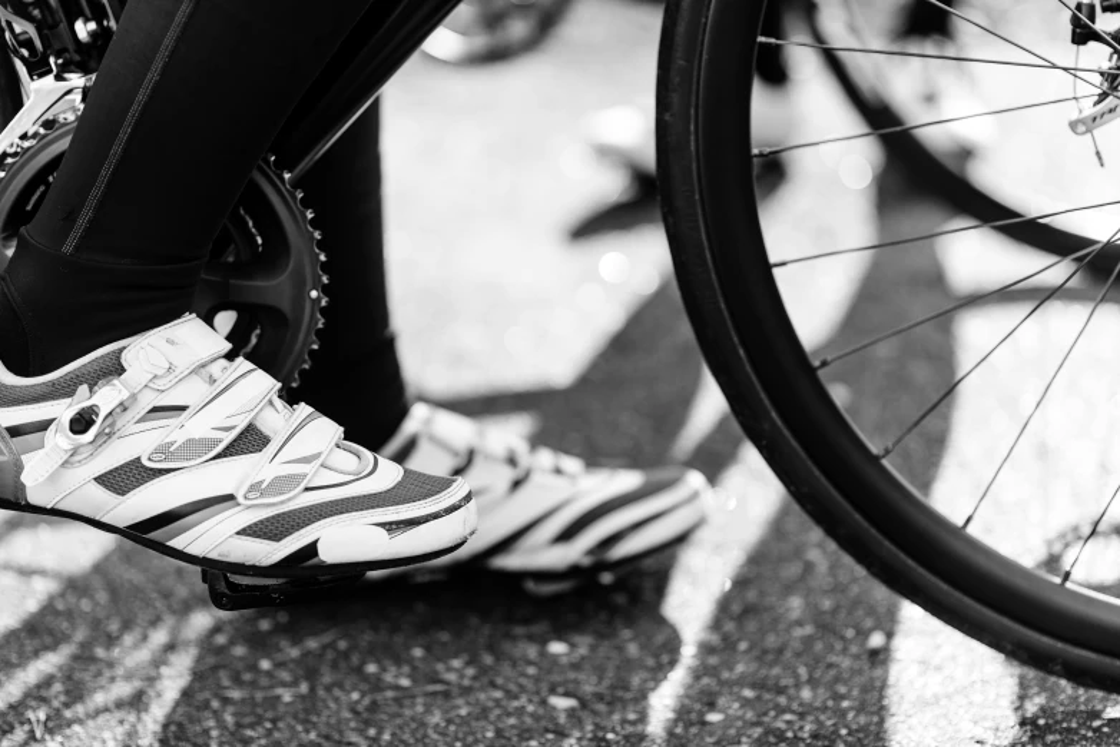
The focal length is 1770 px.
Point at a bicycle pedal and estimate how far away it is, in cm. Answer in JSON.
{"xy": [272, 590], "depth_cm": 96.5}
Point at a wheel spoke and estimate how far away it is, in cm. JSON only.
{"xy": [941, 57], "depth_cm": 100.2}
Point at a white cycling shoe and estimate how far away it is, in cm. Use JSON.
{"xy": [549, 504], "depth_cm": 119.6}
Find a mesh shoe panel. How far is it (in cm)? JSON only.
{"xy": [350, 505], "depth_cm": 95.6}
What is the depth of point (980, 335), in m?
1.567
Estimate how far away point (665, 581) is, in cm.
122.8
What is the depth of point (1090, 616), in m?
0.969
